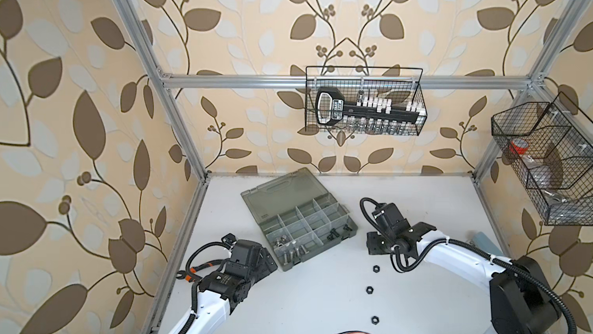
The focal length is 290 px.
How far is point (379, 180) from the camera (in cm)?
121.4
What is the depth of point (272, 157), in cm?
119.5
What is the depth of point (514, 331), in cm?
46.6
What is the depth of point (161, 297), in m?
0.949
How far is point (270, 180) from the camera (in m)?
1.208
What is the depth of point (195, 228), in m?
1.070
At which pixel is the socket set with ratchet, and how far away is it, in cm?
(365, 114), 85.2 cm
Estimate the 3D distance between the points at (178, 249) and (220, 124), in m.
0.488
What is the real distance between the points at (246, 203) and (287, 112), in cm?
37.4
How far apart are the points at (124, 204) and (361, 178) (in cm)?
84.0
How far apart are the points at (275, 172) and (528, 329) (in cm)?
101.9
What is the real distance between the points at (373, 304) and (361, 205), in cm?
35.7
